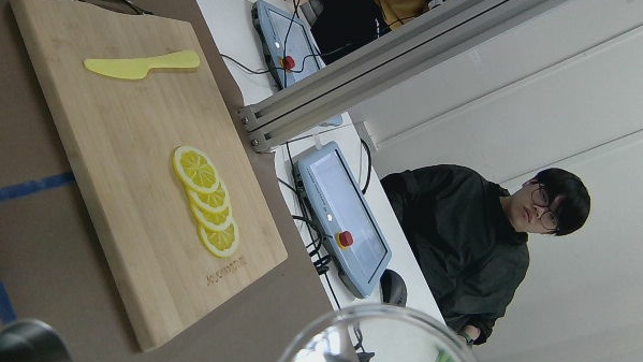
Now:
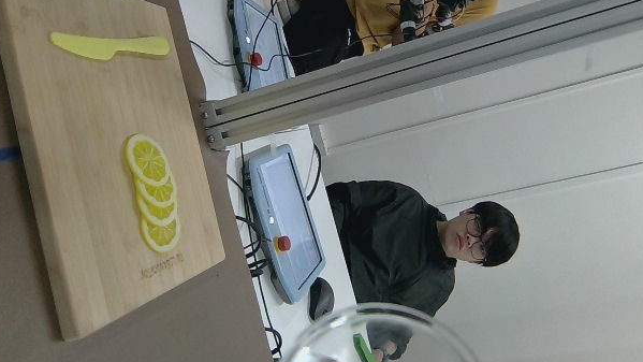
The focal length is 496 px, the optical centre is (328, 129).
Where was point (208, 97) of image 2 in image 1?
[246, 103]
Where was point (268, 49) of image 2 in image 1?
[299, 51]
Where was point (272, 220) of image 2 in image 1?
[330, 218]
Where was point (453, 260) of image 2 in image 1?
[524, 234]
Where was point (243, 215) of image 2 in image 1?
[300, 214]
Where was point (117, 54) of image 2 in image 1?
[150, 71]
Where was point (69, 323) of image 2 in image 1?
[145, 334]
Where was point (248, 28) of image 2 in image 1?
[276, 34]
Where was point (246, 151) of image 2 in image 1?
[293, 154]
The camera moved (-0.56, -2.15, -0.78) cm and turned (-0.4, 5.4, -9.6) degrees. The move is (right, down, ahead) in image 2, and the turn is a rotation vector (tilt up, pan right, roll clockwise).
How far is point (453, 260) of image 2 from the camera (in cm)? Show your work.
Match in image 1: (524, 234)
Lens distortion: small
With the camera's turn undone = (524, 234) rotated by (0.4, -5.4, 9.6) degrees = (453, 254)
Disparity in y = 254 - 260 = -6 px, too small to triangulate
Depth by eye: about 169.3 cm
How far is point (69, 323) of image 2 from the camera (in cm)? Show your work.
Match in image 1: (145, 334)
Lens distortion: small
With the camera's turn undone = (145, 334) rotated by (0.4, -5.4, 9.6) degrees = (57, 300)
Disparity in y = 300 - 323 = -23 px
Pixels from centre = 300 - 129 = 171 px
Depth = (focal length * move down - pixels from centre * move ahead) / disparity = (496 * (-2.15) - 171 * (-0.78)) / (-23) = (-1066.4 - (-133.38)) / (-23) = -933.02 / (-23) = 40.6 cm
